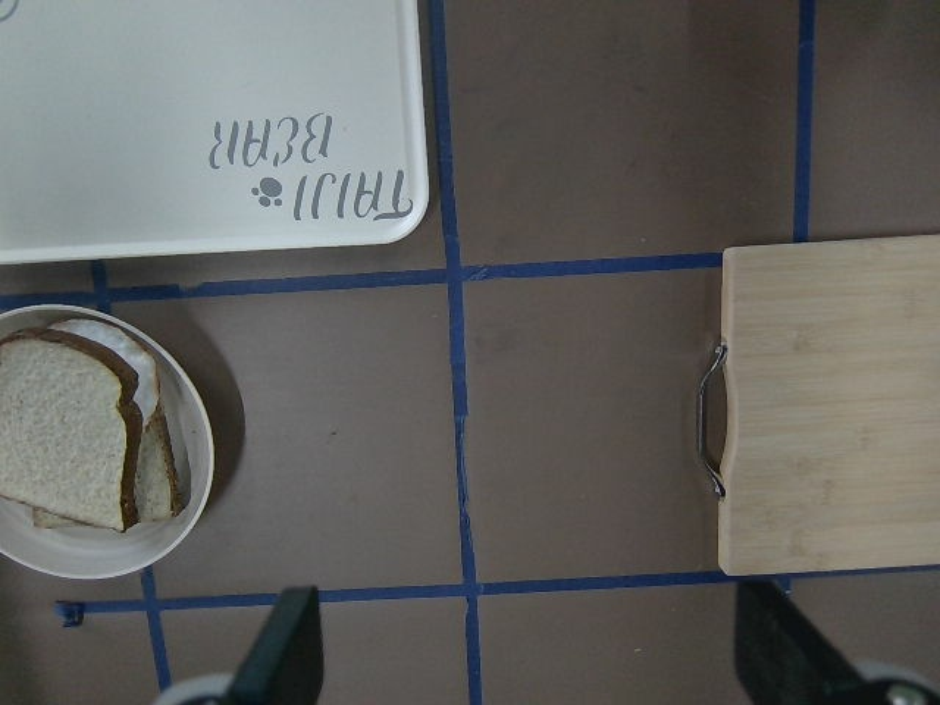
Moving straight along its axis, the tool tip reaches the level of the bread near (69, 417) after 282 millimeters.
Seen from the wrist camera, the bread near (69, 417) is offset from the fingertips by 275 millimeters left.
